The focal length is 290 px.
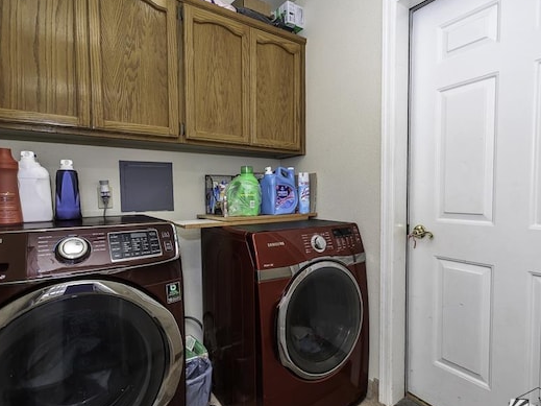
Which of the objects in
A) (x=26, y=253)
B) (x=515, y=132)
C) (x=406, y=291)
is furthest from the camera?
(x=406, y=291)

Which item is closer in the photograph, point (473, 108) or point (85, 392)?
point (85, 392)

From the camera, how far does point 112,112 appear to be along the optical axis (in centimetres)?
137

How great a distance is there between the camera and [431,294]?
4.93 ft

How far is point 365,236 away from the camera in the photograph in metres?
1.63

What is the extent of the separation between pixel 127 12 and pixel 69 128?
0.62 m

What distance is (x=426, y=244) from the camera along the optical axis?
4.97ft

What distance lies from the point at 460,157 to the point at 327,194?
75cm

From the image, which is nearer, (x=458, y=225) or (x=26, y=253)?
(x=26, y=253)

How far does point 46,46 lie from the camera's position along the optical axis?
1.24m

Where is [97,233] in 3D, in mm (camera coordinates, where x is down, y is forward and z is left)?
(109, 1050, 621)

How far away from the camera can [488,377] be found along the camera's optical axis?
1296 millimetres

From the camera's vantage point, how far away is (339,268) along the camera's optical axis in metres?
1.47

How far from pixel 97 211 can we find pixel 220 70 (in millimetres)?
1049

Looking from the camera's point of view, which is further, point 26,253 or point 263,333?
point 263,333

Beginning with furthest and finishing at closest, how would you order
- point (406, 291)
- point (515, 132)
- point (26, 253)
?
1. point (406, 291)
2. point (515, 132)
3. point (26, 253)

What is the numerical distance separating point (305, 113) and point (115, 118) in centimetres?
117

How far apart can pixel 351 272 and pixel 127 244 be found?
1076 millimetres

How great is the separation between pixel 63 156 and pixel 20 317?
3.08 ft

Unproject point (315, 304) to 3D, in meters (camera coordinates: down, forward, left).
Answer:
(0.51, 1.45, -0.23)

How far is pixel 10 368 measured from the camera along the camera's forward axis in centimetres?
91

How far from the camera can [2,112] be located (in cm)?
117

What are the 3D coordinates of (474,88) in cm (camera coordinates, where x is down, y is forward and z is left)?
(-52, 131, -92)
